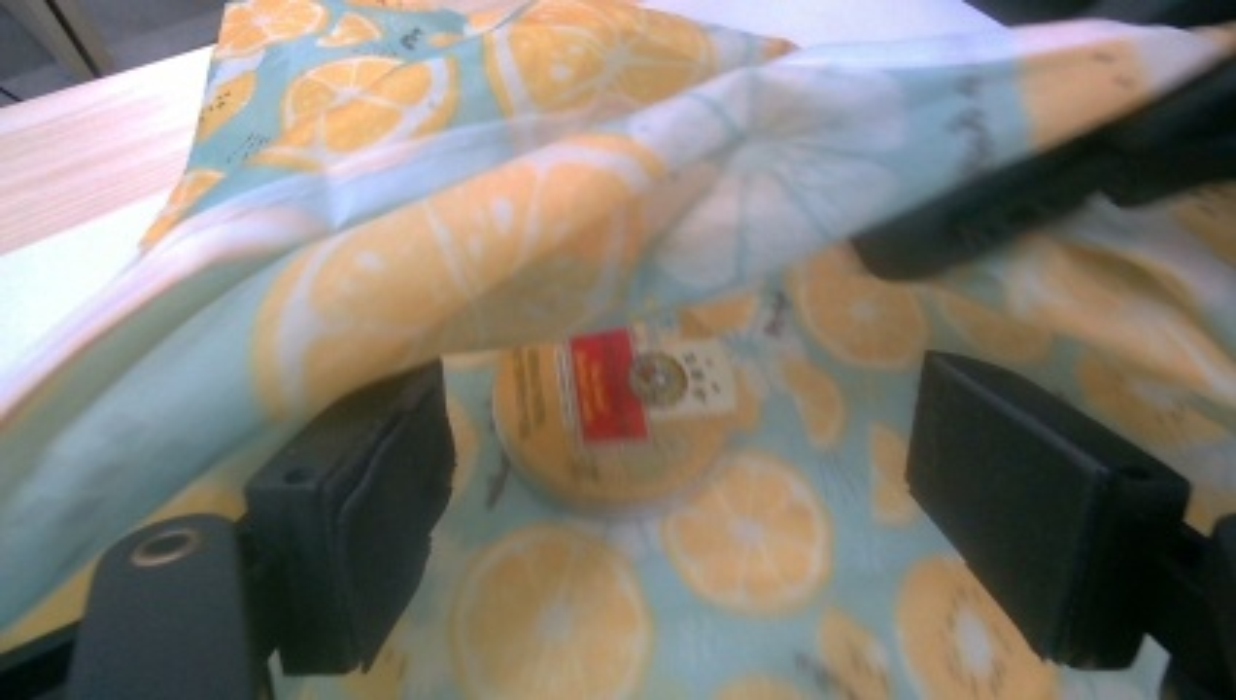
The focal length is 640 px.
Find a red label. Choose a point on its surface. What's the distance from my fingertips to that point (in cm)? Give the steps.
Where the fingertips would meet: at (672, 392), depth ≈ 11.4 cm
Red label: at (619, 424), depth ≈ 19.3 cm
Forward = object depth - fingertip depth = 19.3 - 11.4 = 7.9 cm
Right of the fingertips ≈ -0.9 cm
Down from the fingertips ≈ 1.5 cm
Straight-line distance = √(forward² + right² + down²) = √(7.9² + (-0.9)² + 1.5²) = 8.1 cm
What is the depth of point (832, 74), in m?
0.086
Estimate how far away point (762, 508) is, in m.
0.187
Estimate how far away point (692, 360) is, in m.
0.208
